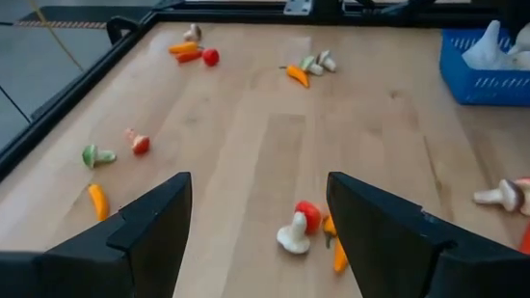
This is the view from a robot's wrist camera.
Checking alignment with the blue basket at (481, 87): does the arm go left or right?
right
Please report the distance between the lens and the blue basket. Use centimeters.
37.9 cm
